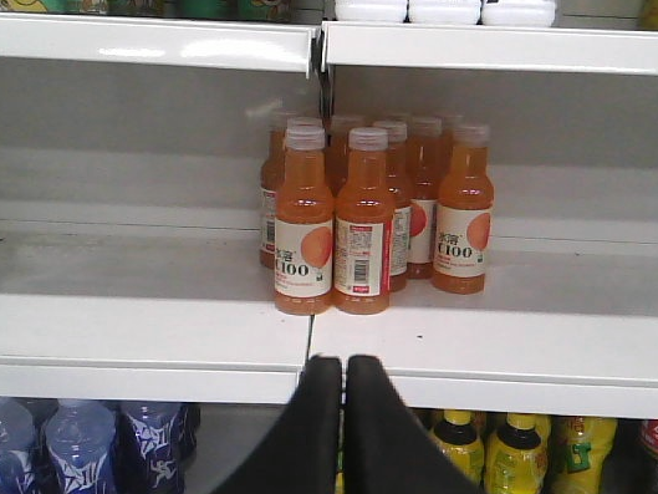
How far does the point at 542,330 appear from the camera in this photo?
639 millimetres

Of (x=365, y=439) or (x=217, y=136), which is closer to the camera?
(x=365, y=439)

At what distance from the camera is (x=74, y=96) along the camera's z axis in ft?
2.682

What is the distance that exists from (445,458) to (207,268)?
0.708m

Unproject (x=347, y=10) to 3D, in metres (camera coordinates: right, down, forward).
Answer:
(0.016, -0.200, 0.525)

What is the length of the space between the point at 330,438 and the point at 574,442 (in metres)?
0.735

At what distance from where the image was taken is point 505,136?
0.819 meters

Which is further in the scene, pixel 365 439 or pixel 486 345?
pixel 486 345

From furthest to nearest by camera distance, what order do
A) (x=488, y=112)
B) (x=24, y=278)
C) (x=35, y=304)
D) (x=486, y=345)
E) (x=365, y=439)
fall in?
(x=488, y=112) > (x=24, y=278) > (x=35, y=304) > (x=486, y=345) > (x=365, y=439)

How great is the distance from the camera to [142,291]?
70.0cm

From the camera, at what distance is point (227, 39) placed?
0.454 meters

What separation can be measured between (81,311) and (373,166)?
0.337 meters

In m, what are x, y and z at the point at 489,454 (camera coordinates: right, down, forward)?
(0.175, 0.227, 0.672)

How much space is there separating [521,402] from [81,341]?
1.349 feet

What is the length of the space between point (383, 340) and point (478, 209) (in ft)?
0.623

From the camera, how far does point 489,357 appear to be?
58.5 centimetres

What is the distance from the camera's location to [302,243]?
0.627 meters

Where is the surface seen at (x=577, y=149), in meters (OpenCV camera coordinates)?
(0.332, -0.130, 0.819)

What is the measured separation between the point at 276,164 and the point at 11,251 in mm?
364

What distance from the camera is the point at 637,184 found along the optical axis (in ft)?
2.723

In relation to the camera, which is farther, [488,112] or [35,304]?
[488,112]

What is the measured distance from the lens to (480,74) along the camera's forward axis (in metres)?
0.788

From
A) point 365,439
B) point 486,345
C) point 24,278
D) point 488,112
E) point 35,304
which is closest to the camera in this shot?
point 365,439
